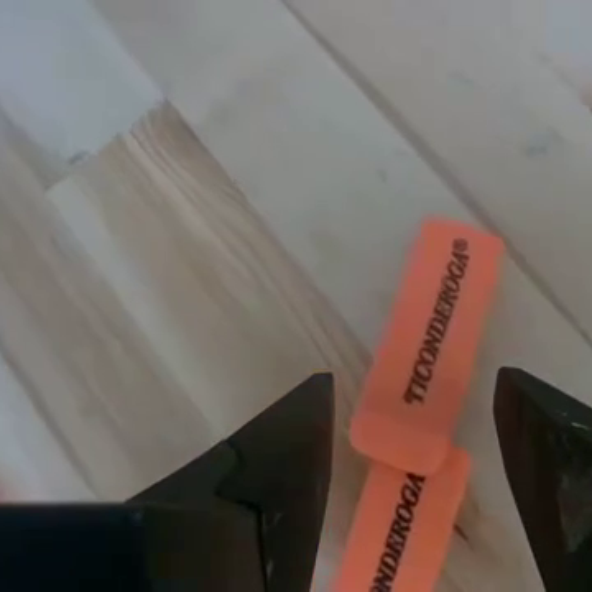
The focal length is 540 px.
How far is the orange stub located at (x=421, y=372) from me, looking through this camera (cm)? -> ~11.6 centimeters
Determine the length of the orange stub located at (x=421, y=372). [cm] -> ~5.9 centimeters
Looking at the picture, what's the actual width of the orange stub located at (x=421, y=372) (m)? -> ~0.021 meters
